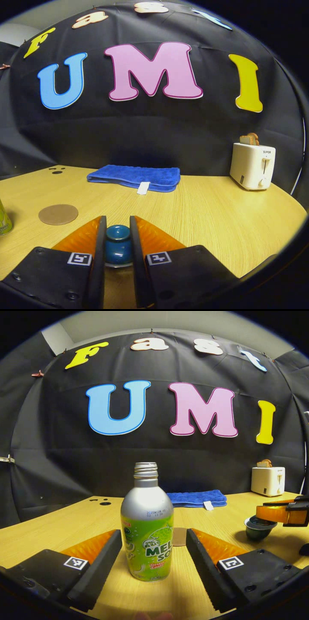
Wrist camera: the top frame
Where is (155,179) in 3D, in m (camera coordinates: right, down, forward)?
(0.006, 0.101, 0.485)

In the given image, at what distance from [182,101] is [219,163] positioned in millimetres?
333

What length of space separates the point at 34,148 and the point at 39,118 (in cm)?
25.5

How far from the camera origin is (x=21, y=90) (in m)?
0.500

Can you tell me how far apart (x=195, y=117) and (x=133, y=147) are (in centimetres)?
31.0

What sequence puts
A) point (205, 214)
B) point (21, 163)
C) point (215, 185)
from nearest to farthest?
point (205, 214), point (215, 185), point (21, 163)

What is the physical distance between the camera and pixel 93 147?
0.627 m

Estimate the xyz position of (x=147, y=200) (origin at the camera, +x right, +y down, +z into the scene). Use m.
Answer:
(-0.014, 0.147, 0.373)

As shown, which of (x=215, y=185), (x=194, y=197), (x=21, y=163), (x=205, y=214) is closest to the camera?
(x=205, y=214)

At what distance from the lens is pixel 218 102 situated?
0.479m

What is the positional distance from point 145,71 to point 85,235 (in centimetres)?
60.2

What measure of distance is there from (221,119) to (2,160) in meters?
1.270

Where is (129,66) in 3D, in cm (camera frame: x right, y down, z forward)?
(-7.2, -42.5, 46.4)

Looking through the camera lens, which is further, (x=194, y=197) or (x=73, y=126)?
(x=73, y=126)

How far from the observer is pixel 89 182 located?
1.602ft

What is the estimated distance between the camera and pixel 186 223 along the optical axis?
0.834 feet

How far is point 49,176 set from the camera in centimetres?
51.0

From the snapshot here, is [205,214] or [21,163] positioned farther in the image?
[21,163]

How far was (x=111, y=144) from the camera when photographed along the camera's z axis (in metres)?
0.611

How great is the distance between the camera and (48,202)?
273mm

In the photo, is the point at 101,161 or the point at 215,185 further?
the point at 101,161

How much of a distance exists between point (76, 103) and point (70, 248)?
2.230ft

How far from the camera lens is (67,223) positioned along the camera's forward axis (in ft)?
0.660
